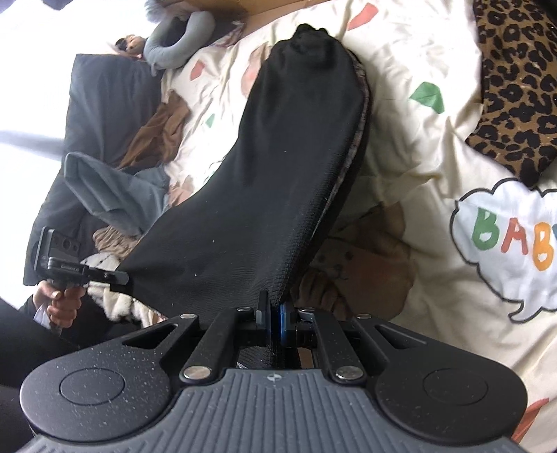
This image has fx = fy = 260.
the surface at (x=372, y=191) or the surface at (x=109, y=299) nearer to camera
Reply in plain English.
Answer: Looking at the surface at (x=372, y=191) and the surface at (x=109, y=299), what sits nearer the lens is the surface at (x=372, y=191).
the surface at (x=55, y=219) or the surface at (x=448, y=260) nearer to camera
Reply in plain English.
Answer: Looking at the surface at (x=55, y=219) and the surface at (x=448, y=260), what sits nearer the lens is the surface at (x=448, y=260).
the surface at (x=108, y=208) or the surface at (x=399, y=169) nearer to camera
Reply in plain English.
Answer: Looking at the surface at (x=108, y=208) and the surface at (x=399, y=169), what sits nearer the lens is the surface at (x=399, y=169).
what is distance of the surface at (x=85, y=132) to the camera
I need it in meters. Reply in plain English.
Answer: From the viewpoint of this photo, the surface at (x=85, y=132) is 0.747 m away.
